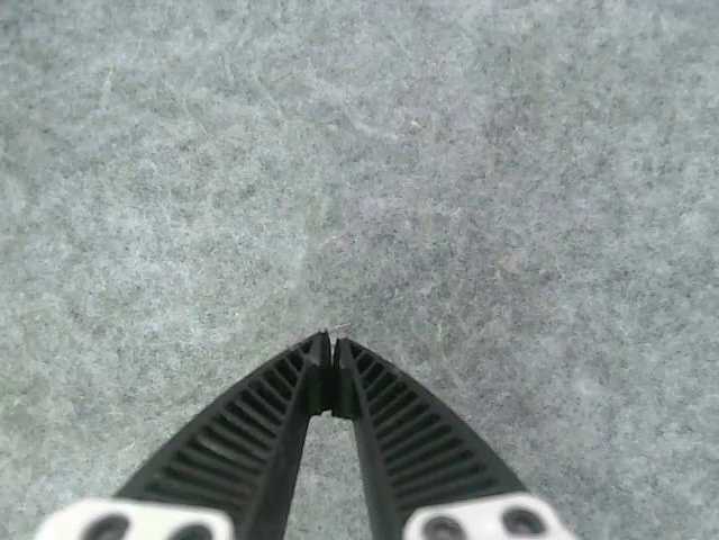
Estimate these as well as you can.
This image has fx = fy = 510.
- For this image, determine the depth of the point at [518, 267]. (in millimetres) Digits only.
= 168
- depth of the point at [488, 334]
(in millimetres) Digits only.
= 164
- Between the point at [52, 143] and the point at [656, 380], what's the distance? (in millimetres) Digits only.
= 218
